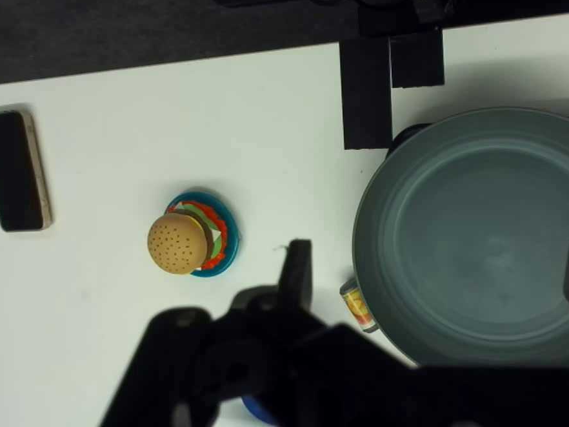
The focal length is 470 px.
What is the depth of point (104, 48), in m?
1.405
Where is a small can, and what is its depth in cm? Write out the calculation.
Location: (358, 307)
Edge pixels: (345, 282), (370, 333)
Apparent span = √((370 − 345)² + (333 − 282)²) = 57 px
Actual span ≈ 5.8 cm
Depth = focal length × actual span / apparent span = 470 × 5.8 / 57 = 47.8 cm
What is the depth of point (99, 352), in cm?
62.4
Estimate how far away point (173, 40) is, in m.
1.343
